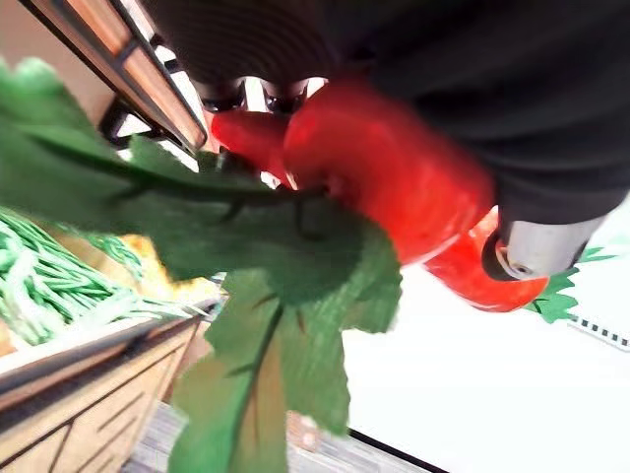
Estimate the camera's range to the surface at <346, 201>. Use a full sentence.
The camera is separated from the surface at <346, 201> by 3.0 inches.
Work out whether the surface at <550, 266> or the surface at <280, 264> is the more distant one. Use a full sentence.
Comparing how far the surface at <550, 266> and the surface at <280, 264> are from the camera, the farther is the surface at <550, 266>.
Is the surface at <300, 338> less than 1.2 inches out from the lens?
nope
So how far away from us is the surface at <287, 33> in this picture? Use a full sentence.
The distance between the lens and the surface at <287, 33> is 2.3 inches.
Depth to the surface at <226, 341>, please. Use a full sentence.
Seen from the camera, the surface at <226, 341> lies at a depth of 2.7 inches.
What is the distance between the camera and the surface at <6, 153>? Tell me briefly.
The surface at <6, 153> is at a depth of 2.1 inches.
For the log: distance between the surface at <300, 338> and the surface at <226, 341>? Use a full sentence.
The surface at <300, 338> and the surface at <226, 341> sit about 0.7 inches from each other.
